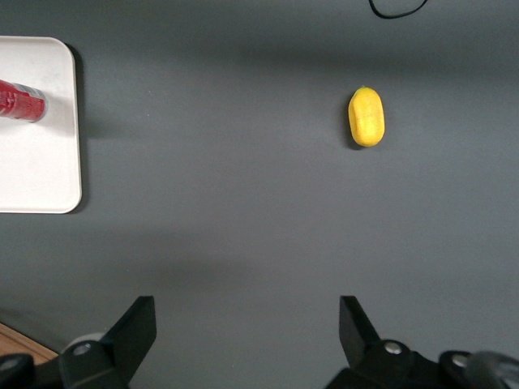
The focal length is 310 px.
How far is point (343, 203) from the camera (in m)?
0.503
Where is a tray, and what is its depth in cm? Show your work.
Location: (40, 173)
Edge pixels: (40, 37), (40, 212)
Size in pixels = 212 − 37 = 175 px
Actual size ≈ 26.6 cm
Depth = focal length × actual size / size in pixels = 310 × 26.6 / 175 = 47.1 cm
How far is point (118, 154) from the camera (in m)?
0.486
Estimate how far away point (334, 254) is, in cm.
51.1
